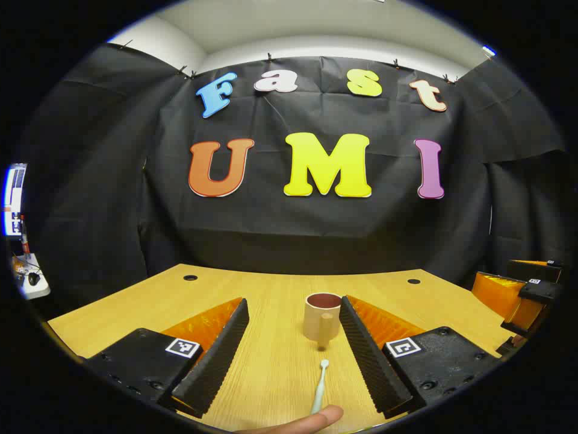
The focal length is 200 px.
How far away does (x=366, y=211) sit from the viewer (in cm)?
68.7

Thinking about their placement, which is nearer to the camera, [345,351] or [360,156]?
[345,351]

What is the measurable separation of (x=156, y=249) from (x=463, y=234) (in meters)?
1.405

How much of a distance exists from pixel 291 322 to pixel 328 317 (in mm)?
145

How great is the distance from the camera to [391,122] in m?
0.678

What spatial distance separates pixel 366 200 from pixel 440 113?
67.7 cm

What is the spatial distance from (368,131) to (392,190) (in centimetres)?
30.3

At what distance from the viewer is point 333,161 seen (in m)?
0.701

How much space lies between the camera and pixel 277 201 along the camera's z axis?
722 mm

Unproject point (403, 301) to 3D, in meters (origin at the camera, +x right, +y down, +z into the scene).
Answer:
(0.317, 0.266, 0.422)

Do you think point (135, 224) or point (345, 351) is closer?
point (345, 351)

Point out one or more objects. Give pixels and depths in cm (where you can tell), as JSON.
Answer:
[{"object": "pale toothbrush", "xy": [320, 387]}, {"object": "beige cup", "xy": [322, 319], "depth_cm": 26.0}, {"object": "wooden desk", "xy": [276, 361], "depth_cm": 23.0}]

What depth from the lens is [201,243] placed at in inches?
28.66

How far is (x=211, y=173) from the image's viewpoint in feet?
2.420

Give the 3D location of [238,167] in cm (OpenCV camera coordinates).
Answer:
(-20.6, -22.4, 73.4)

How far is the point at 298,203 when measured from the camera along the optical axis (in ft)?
2.348

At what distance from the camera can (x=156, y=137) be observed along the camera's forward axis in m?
0.705

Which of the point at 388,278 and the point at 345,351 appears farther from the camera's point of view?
the point at 388,278
